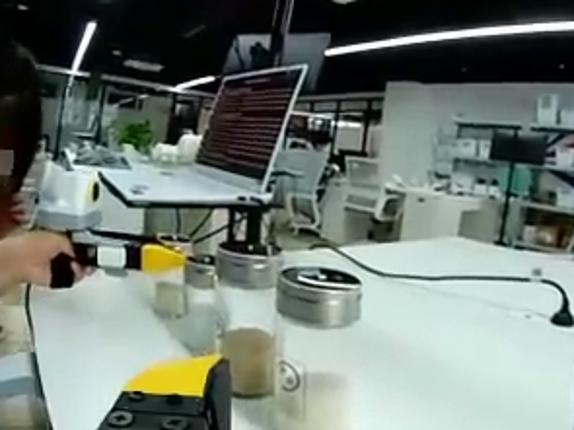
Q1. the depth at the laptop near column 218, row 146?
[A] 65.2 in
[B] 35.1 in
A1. [B] 35.1 in

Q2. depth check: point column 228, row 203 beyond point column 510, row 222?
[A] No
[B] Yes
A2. [A] No

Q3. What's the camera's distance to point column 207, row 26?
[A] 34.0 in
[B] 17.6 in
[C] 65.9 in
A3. [A] 34.0 in

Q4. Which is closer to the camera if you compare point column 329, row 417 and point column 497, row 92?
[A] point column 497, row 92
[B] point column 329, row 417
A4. [B] point column 329, row 417

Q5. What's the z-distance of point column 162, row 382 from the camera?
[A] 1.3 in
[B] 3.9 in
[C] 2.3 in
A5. [B] 3.9 in

